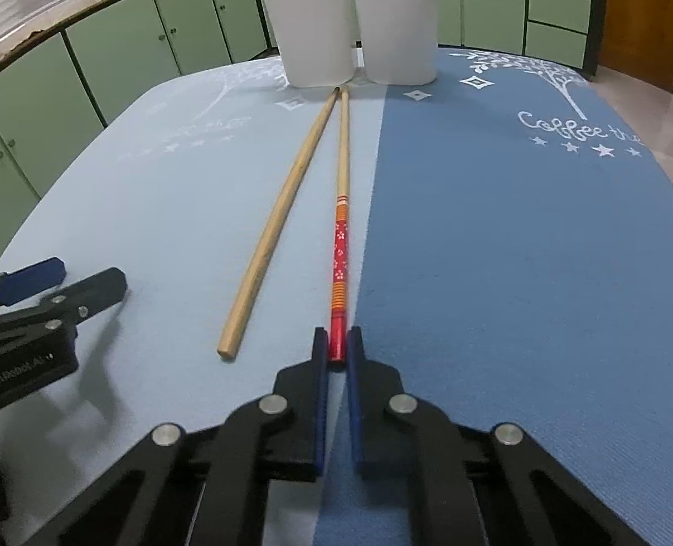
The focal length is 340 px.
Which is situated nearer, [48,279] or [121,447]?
[121,447]

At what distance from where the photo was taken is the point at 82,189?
0.249 m

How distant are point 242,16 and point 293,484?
7.658ft

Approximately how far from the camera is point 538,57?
1402 mm

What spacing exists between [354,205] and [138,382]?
0.456 feet

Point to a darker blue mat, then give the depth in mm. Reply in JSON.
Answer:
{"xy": [531, 253], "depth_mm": 141}

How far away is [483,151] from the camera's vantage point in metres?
0.191

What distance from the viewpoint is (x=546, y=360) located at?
11.1 cm

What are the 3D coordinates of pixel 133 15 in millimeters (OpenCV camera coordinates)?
(-907, -1123, 984)

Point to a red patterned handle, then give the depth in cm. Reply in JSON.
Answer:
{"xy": [339, 259], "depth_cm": 15.1}

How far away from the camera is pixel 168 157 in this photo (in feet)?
0.805

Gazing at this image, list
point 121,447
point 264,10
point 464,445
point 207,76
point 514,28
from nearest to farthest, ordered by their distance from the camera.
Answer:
1. point 464,445
2. point 121,447
3. point 207,76
4. point 514,28
5. point 264,10

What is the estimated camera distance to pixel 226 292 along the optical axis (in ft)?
0.506

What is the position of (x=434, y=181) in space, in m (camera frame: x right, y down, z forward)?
(0.054, -0.050, 0.179)

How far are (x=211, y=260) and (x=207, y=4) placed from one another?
1.985 m

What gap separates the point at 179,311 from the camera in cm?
15.1

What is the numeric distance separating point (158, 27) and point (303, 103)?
5.090 ft

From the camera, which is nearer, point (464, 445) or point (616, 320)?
point (464, 445)

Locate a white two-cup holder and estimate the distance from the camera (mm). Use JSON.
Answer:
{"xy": [396, 19], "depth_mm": 214}

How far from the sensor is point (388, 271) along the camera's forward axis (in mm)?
148
